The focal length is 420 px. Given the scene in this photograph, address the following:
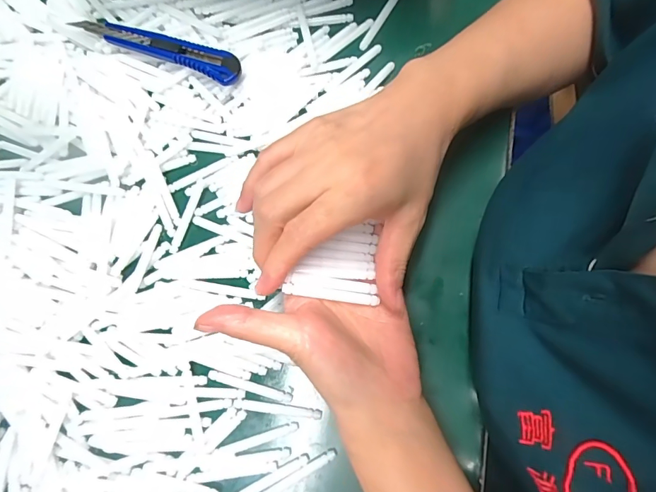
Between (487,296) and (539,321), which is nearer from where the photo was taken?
(539,321)

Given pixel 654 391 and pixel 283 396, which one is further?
pixel 283 396

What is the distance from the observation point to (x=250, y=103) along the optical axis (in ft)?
1.07

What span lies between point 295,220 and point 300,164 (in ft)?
0.10

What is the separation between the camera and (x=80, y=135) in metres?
0.32

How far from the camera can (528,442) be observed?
0.21m

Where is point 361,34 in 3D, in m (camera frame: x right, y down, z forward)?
(0.027, -0.168, 0.339)

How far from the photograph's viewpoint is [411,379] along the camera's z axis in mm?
234

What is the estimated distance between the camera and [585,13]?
0.27 metres

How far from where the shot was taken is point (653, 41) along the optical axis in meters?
0.21

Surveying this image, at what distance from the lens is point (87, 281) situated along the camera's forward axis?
298 mm

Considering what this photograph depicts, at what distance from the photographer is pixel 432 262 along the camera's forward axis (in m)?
0.30

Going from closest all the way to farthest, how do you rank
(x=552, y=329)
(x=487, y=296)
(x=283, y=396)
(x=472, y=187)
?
(x=552, y=329) → (x=487, y=296) → (x=283, y=396) → (x=472, y=187)

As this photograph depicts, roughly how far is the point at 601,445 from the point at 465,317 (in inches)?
4.63

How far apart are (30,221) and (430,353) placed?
300 mm

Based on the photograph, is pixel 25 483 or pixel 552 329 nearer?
pixel 552 329

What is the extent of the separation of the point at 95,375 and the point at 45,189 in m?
0.14

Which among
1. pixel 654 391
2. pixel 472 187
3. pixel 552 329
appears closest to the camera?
pixel 654 391

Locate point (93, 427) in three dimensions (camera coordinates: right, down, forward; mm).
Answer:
(-153, 118, 277)

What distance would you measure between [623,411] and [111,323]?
11.56 inches

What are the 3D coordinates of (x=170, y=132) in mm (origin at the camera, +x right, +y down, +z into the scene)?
(-120, -86, 323)

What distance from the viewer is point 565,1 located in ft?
0.90

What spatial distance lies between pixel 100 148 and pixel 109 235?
0.07 m
